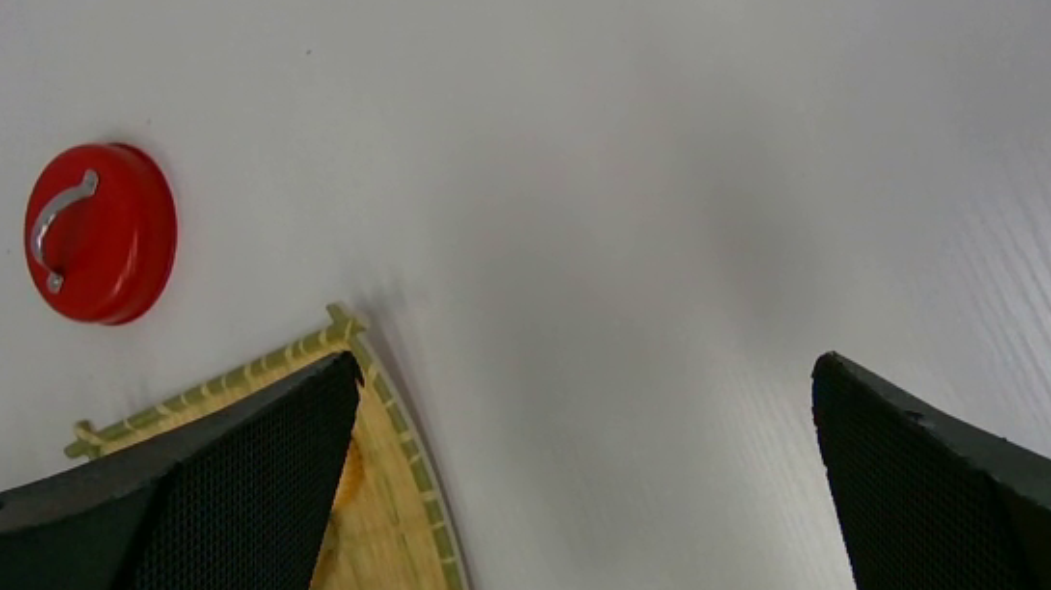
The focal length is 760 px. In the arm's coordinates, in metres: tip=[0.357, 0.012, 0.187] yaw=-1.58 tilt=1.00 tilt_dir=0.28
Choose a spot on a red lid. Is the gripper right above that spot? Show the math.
Red lid: at (99, 222)
Spot straight below the gripper: (754, 338)
Gap right in the image ~ -0.365 m
Gap up in the image ~ 0.059 m
Image right, in the arm's axes = (cos(yaw), sin(yaw)) = (cos(-1.58), sin(-1.58)) = (-0.009, -1.000)
Image up, in the arm's axes = (-sin(yaw), cos(yaw)) = (1.000, -0.009)
Move = gap right * image right + gap up * image up = -0.365 * (-0.009, -1.000) + 0.059 * (1.000, -0.009) = (0.062, 0.364) m
Goal = tip + move = (0.357, 0.012) + (0.062, 0.364) = (0.419, 0.376) m
Distance to move = sqrt(0.062**2 + 0.364**2) = 0.369 m
Lined up (within 0.02 m)? 0.369 >= 0.02, so no
